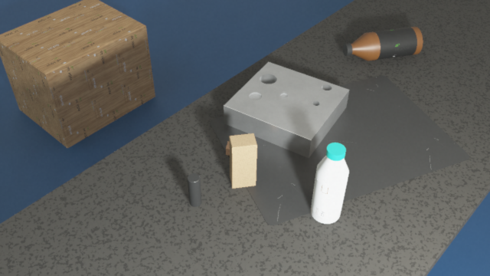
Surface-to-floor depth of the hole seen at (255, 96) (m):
0.003
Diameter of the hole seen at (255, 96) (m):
0.027
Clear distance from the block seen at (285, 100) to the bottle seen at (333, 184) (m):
0.113
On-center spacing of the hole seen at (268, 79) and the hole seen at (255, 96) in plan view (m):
0.069
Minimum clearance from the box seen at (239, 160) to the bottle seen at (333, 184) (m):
0.113
